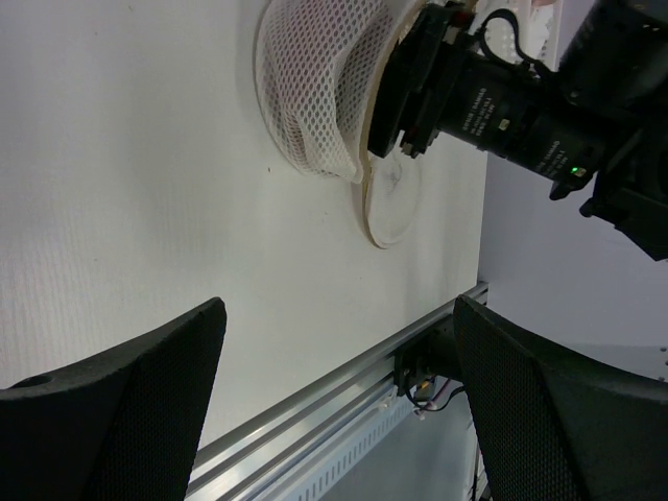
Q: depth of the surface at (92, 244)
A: approximately 22.4 cm
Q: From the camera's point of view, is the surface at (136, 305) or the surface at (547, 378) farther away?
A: the surface at (136, 305)
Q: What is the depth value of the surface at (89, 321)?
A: approximately 22.8 cm
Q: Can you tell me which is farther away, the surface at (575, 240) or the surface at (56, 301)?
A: the surface at (575, 240)
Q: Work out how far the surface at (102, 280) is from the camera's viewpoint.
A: approximately 23.1 cm
